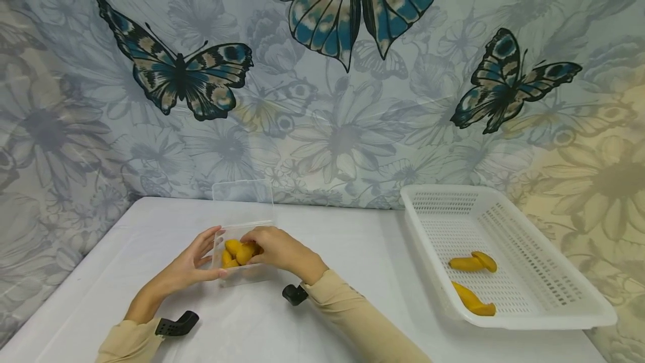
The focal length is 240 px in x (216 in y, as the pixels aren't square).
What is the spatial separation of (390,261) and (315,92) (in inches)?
17.09

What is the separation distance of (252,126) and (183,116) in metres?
0.134

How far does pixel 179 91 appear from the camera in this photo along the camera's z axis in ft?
1.451

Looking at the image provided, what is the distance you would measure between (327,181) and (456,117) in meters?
0.306

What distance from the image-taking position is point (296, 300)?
39.0 centimetres

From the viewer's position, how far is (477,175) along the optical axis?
25.30 inches

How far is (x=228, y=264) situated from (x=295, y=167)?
0.264 metres

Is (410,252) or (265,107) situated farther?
(410,252)

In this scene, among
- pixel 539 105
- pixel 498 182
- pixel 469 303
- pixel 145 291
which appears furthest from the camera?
pixel 498 182

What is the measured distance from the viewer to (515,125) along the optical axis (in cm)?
53.1

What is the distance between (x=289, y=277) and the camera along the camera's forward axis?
1.603ft

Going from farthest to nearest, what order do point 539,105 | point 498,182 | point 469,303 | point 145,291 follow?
point 498,182 → point 539,105 → point 469,303 → point 145,291

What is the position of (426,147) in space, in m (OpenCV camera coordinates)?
(0.239, -0.081, 0.504)

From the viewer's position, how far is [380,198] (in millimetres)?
608

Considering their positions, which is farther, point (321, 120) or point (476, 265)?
point (476, 265)

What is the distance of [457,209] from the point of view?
63.4cm

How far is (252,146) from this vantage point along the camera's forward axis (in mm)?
538

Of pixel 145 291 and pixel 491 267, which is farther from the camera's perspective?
pixel 491 267

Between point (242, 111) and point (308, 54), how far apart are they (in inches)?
7.37

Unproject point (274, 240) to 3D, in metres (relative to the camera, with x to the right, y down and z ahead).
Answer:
(-0.069, 0.113, 0.405)

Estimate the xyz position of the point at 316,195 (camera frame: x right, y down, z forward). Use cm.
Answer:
(0.3, 4.3, 62.2)

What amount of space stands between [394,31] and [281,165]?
1.130 feet

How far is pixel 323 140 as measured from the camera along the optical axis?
489 millimetres
